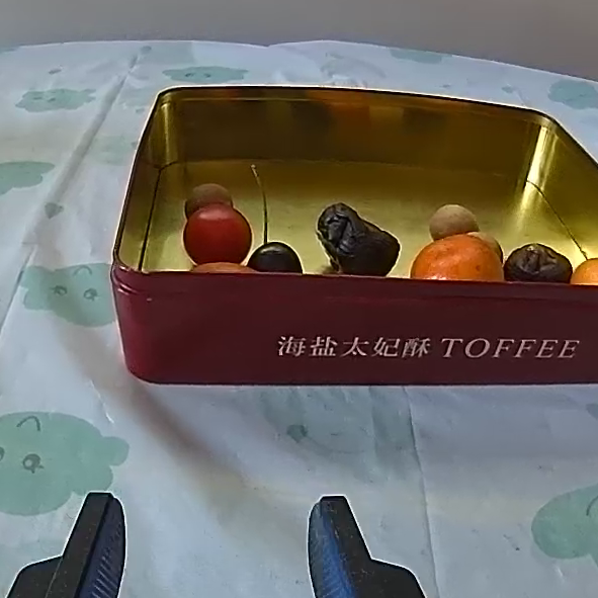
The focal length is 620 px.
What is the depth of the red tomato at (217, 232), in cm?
27.9
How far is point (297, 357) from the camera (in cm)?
22.6
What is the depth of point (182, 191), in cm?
33.8
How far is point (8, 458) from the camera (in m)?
0.213
